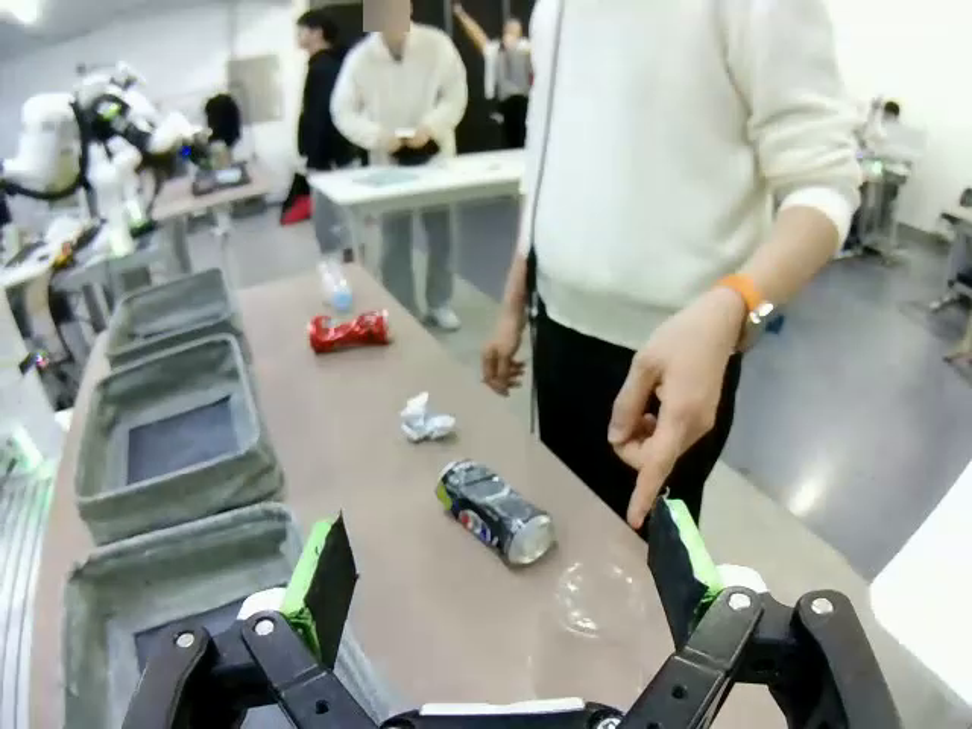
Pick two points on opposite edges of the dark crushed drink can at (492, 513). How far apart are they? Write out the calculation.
Physical size ≈ 5.4 cm
Edge pixels: (475, 535), (512, 490)
Apparent size = √((512 - 475)² + (535 - 490)²) = 58 px
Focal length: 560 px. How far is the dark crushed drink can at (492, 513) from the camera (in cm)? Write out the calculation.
Distance from the camera = focal length · physical size / apparent size = 560 · 5.4 / 58 = 52.1 cm
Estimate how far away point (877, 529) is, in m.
1.446
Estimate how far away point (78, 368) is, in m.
2.209
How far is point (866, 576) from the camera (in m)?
1.307
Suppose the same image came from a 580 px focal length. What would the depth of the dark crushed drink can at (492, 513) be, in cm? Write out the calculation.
Distance from the camera = focal length · physical size / apparent size = 580 · 5.4 / 58 = 54.0 cm
